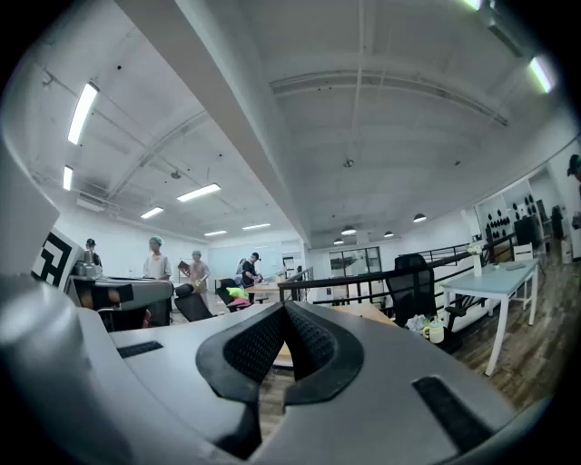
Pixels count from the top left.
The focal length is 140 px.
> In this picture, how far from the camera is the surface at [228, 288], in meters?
2.11
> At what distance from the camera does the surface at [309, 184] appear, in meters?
4.17
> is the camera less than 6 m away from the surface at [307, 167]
yep
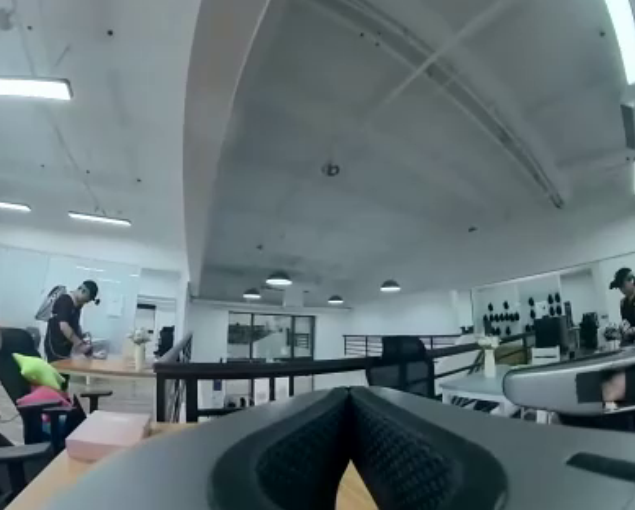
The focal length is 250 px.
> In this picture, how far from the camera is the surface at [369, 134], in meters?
3.00
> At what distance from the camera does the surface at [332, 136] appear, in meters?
3.09
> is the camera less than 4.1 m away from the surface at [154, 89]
yep
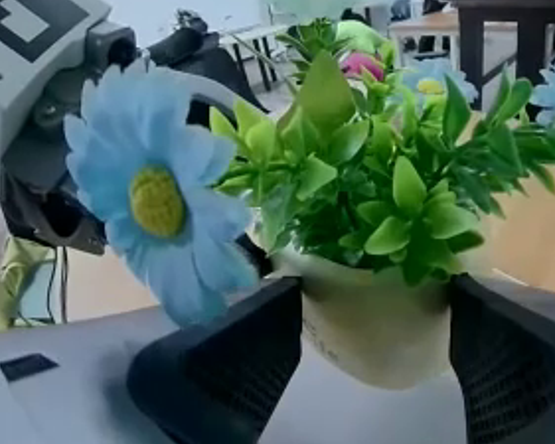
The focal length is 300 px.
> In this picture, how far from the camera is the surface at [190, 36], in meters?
1.20
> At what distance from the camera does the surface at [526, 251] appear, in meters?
0.26
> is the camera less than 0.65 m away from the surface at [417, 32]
nope
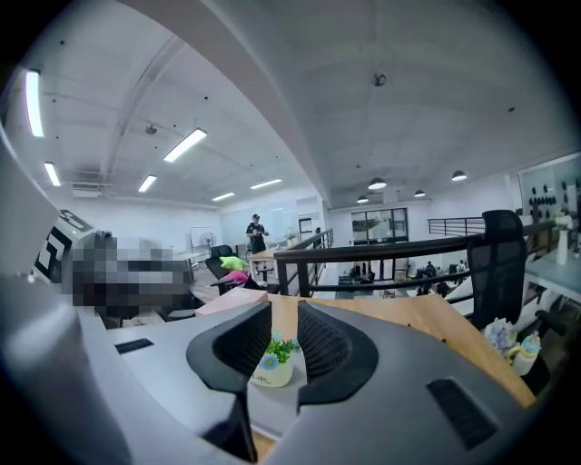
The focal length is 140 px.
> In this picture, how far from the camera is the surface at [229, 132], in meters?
2.73
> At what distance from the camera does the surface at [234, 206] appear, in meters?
6.27
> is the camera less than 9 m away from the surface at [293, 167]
yep
